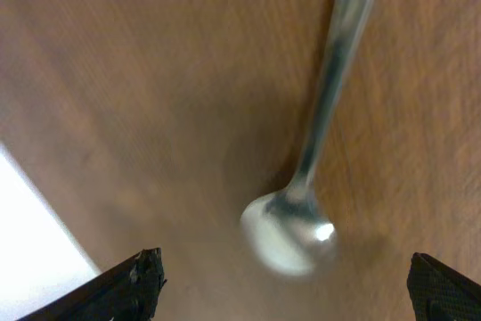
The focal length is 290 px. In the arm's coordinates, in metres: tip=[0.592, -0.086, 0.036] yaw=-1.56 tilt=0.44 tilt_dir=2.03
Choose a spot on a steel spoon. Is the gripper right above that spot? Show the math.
Steel spoon: pixel (288, 228)
Going straight down, the gripper lands at: (310, 207)
Offset right in the picture: about -0.008 m
Offset up in the picture: about -0.015 m
Picture right, in the arm's axes = (cos(yaw), sin(yaw)) = (cos(-1.56), sin(-1.56)) = (0.011, -1.000)
Picture up, in the arm's axes = (-sin(yaw), cos(yaw)) = (1.000, 0.011)
Move = offset right * picture right + offset up * picture up = -0.008 * (0.011, -1.000) + (-0.015) * (1.000, 0.011) = (-0.015, 0.008) m
Goal = tip + move = (0.592, -0.086) + (-0.015, 0.008) = (0.577, -0.078) m
Length of the move = sqrt((-0.015)^2 + 0.008^2) = 0.017 m
Lined up (within 0.02 m)? 0.017 < 0.02, so yes
